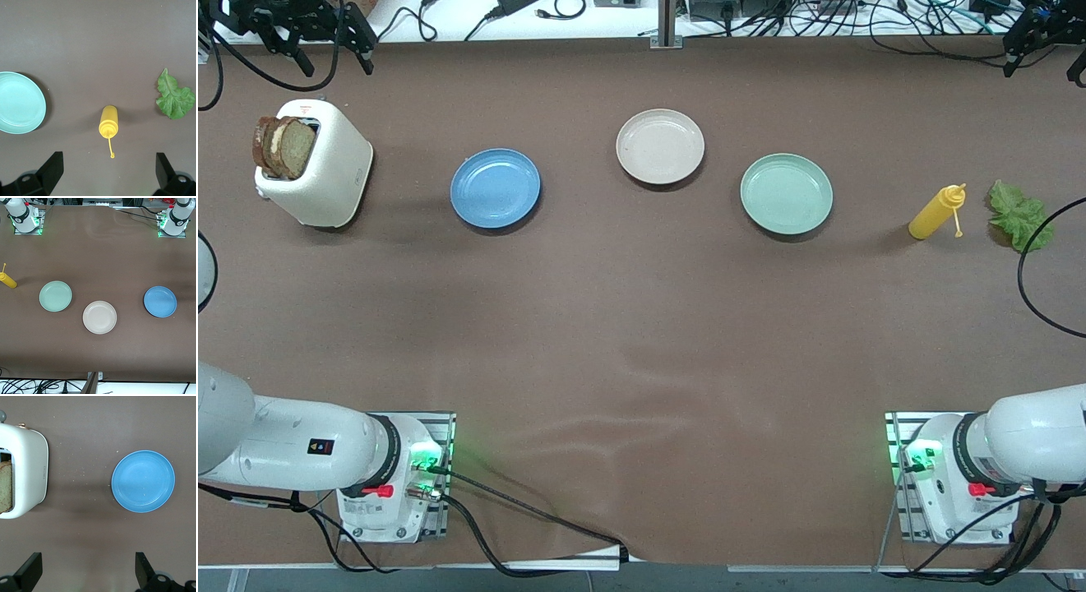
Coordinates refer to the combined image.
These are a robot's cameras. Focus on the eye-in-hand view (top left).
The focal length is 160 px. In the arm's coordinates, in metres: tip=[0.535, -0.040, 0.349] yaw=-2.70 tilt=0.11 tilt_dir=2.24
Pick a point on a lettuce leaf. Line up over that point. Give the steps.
Lettuce leaf: pixel (175, 98)
Spot straight below the gripper: (114, 92)
Error right in the picture: about 0.197 m
Error up in the picture: about -0.021 m
Picture right, in the arm's axes = (cos(yaw), sin(yaw)) = (cos(-2.70), sin(-2.70)) = (-0.904, -0.427)
Picture up, in the arm's axes = (-sin(yaw), cos(yaw)) = (0.427, -0.904)
Move = error right * picture right + error up * picture up = 0.197 * (-0.904, -0.427) + (-0.021) * (0.427, -0.904) = (-0.187, -0.065) m
Goal = tip + move = (0.535, -0.040) + (-0.187, -0.065) = (0.348, -0.105) m
Distance to move = sqrt((-0.187)^2 + (-0.065)^2) = 0.198 m
Lined up before moving (within 0.02 m)? 0.198 >= 0.02, so no
